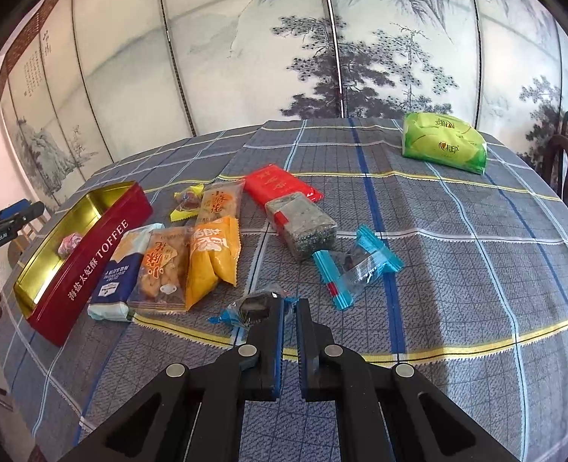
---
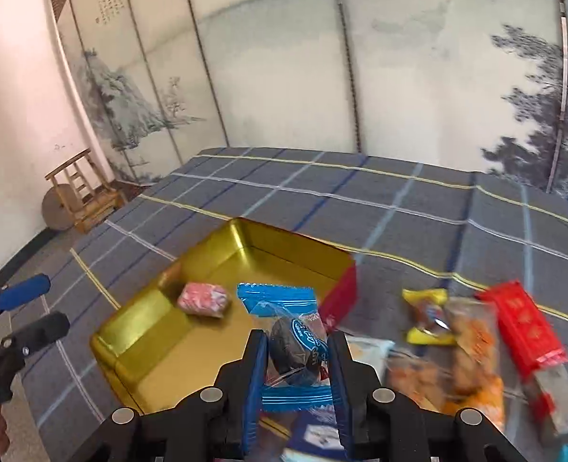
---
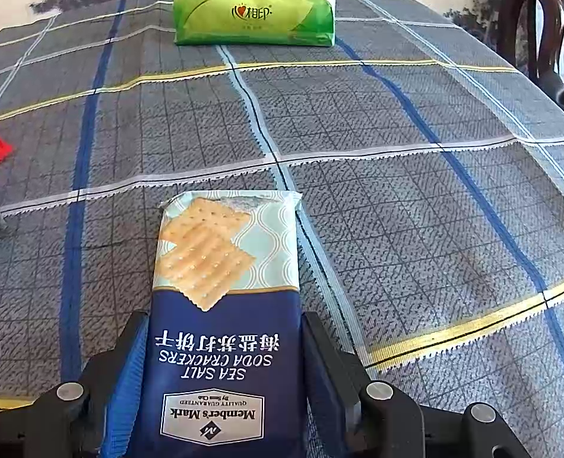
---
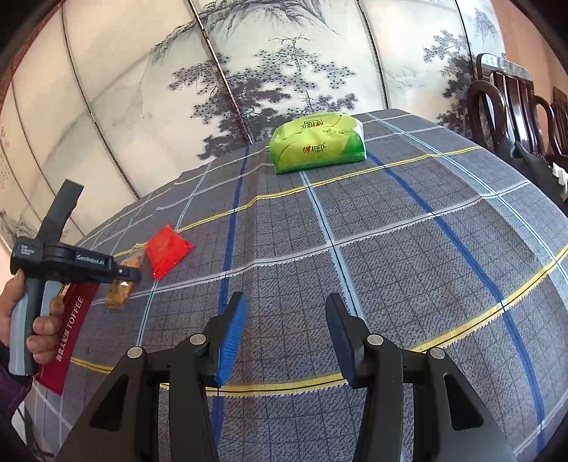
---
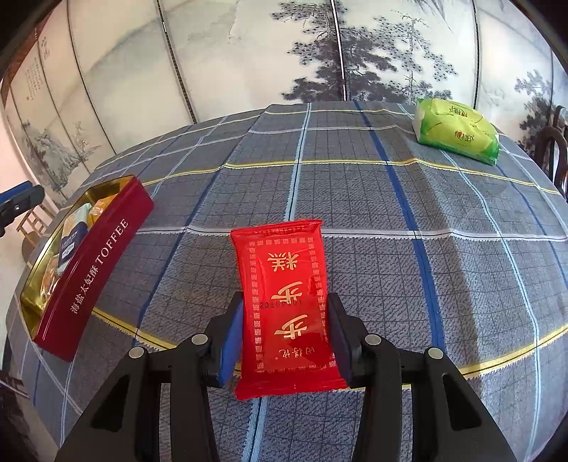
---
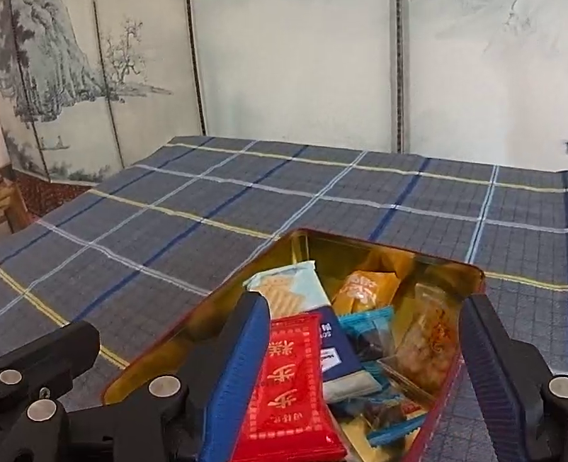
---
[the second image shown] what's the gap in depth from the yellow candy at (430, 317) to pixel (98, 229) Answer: 35.5 centimeters more distance.
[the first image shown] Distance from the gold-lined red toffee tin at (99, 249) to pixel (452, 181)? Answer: About 44.4 centimeters.
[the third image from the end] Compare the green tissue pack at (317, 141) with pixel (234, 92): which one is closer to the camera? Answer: The green tissue pack at (317, 141), it seems.
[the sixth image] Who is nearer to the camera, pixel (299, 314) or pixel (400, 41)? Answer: Pixel (299, 314) is closer.
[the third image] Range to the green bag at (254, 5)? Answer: Close to 25.0 centimeters.
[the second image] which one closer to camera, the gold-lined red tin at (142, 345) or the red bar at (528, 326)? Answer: It's the red bar.
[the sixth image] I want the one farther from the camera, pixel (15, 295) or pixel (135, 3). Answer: Pixel (135, 3) sits farther back.
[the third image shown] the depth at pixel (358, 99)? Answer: Maybe 23.0 centimeters.
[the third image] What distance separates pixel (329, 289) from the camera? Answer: Depth: 14.2 centimeters.
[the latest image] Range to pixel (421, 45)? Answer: Close to 69.5 centimeters.
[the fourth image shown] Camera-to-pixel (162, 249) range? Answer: Roughly 25.4 centimeters from the viewpoint.
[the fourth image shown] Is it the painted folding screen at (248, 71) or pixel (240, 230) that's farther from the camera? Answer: The painted folding screen at (248, 71) is deeper.
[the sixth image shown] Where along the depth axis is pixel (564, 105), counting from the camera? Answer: 60.5 centimeters.
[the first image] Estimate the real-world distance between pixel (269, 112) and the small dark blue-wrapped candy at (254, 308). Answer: 65.6 centimeters
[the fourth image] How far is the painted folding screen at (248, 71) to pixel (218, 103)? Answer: It comes to 13.1 centimeters.
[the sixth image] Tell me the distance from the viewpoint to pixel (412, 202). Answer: It's roughly 51.7 centimeters from the lens.
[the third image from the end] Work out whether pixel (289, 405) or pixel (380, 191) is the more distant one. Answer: Probably pixel (380, 191).
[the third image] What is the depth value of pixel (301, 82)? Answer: I'd say 24.0 centimeters.
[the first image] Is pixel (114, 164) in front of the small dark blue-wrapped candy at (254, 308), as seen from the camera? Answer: No
